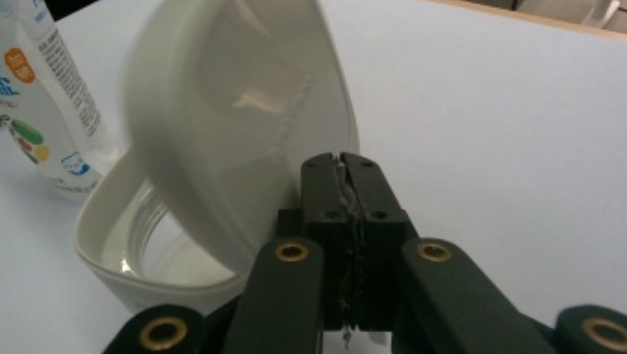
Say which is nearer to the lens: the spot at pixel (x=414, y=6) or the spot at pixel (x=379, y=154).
the spot at pixel (x=379, y=154)
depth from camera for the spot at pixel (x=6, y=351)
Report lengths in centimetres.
around 21.9 centimeters
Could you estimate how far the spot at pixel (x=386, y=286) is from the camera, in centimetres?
around 8.0 centimeters
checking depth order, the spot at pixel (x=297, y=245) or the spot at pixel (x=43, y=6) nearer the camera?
the spot at pixel (x=297, y=245)
